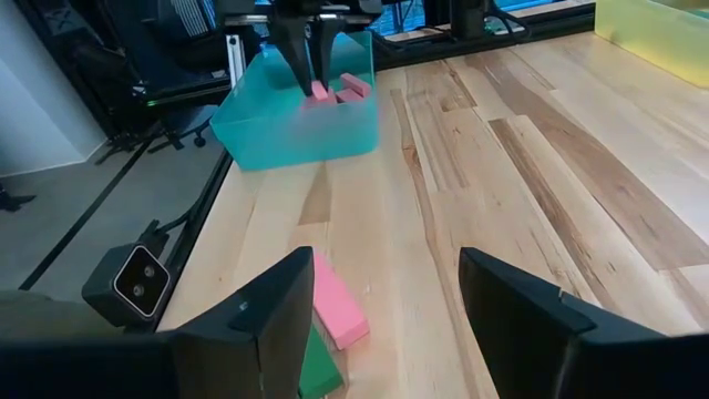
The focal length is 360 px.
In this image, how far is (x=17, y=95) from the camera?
2.42 meters

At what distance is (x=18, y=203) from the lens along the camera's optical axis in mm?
2401

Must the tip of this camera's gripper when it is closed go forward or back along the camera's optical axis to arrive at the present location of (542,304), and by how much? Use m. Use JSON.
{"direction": "back", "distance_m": 0.039}

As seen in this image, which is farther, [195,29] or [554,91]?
[195,29]

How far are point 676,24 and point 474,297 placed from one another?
1.633 ft

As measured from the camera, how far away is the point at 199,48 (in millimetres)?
2251

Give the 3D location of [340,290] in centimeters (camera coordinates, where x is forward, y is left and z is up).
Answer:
(25.5, 1.5, -6.5)

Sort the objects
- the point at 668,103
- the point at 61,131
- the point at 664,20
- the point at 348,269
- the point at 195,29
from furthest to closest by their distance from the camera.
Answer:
the point at 61,131
the point at 195,29
the point at 664,20
the point at 668,103
the point at 348,269

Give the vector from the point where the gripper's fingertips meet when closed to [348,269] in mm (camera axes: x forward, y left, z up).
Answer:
(176, 21, -37)

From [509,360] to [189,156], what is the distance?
2.67 meters

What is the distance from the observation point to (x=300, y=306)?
8.6 centimetres

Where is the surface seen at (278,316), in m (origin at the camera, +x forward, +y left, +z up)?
(0.069, 0.016, -0.022)

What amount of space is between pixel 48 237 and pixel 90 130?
1.20 m

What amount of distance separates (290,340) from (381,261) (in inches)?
8.31

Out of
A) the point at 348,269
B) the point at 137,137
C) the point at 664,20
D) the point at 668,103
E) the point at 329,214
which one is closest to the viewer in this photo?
the point at 348,269

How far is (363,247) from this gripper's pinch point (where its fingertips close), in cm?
19.3

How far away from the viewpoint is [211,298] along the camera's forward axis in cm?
28.9

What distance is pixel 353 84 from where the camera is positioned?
0.50m

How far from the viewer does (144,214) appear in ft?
6.57

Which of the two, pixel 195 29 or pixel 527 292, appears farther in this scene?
pixel 195 29

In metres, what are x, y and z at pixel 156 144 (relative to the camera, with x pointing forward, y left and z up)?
(2.736, 1.572, 0.421)

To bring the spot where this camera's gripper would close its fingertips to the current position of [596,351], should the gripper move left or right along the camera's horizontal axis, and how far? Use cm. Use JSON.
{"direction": "right", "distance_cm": 2.6}

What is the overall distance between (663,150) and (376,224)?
270 mm

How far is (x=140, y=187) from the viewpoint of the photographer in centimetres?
225.5

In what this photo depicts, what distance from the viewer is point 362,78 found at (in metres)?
0.56

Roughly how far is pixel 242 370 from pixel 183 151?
280.1 centimetres

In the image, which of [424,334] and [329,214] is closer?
[424,334]
